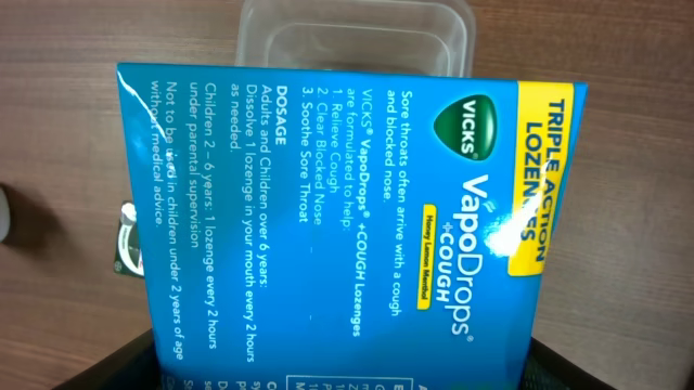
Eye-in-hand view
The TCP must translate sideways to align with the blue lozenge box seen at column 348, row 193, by 1 mm to the right.
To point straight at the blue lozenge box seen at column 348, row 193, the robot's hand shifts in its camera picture up.
